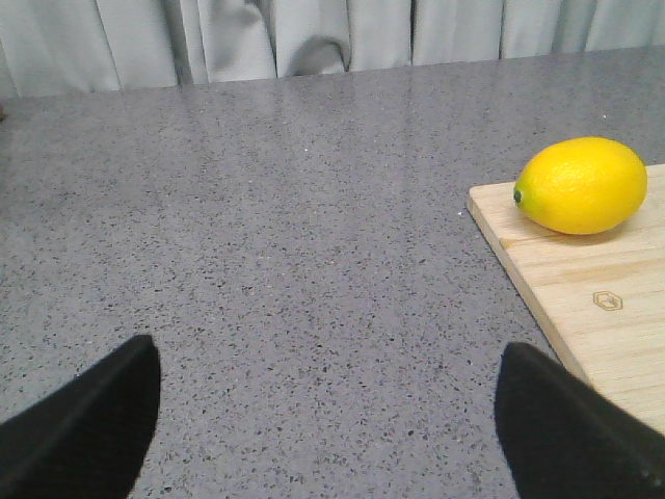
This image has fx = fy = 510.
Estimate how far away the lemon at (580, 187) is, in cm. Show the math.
Real size ≈ 6.4 cm
Endpoints: (580, 137), (580, 234)
Size in the image = 234 - 137 = 97 px
Distance = focal length · real size / size in the image = 510 · 6.4 / 97 = 33.6 cm
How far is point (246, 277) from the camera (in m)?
0.37
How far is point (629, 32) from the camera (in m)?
0.70
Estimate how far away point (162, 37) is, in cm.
62.8
